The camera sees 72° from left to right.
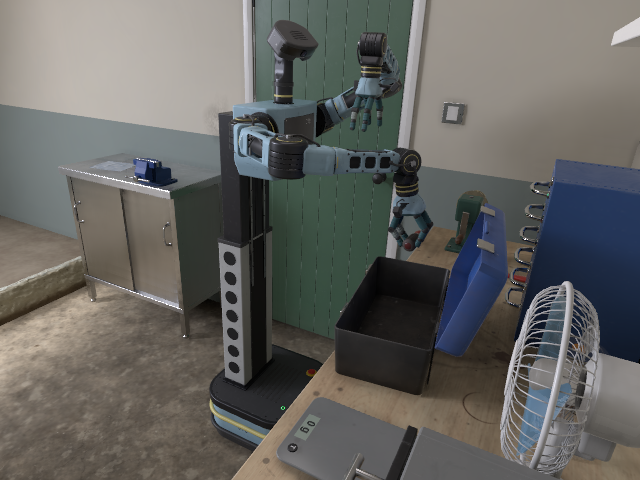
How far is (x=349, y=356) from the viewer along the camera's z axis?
0.955 meters

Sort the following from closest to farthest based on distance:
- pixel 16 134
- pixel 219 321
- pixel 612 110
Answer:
1. pixel 612 110
2. pixel 219 321
3. pixel 16 134

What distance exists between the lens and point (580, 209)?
963 millimetres

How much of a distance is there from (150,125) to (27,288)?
1.266 metres

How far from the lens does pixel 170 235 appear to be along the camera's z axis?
2.367 metres

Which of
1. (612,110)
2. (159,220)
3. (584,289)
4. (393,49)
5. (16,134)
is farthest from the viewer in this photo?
(16,134)

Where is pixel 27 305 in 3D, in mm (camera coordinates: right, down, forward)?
(-1809, 405, 2744)

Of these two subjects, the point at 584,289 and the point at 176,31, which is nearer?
the point at 584,289

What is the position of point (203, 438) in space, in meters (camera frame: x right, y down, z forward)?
(-0.504, 0.859, 1.920)

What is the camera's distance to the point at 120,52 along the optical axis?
2.621 metres

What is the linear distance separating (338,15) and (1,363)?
241.5 centimetres

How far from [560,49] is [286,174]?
127.1 cm

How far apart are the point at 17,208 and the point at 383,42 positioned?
366.5 cm

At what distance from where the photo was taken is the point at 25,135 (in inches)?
130.47

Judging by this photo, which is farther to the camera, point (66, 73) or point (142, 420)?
point (66, 73)

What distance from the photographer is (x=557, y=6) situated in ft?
5.262

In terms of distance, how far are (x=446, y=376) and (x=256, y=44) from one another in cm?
185.6

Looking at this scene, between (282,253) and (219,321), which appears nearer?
(282,253)

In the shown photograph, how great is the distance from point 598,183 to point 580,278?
21.5 cm

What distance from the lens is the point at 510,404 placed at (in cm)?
54.6

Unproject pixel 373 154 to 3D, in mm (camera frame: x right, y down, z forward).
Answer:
(130, -207, 1076)

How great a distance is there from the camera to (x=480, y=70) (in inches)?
70.31

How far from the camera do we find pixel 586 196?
950 mm
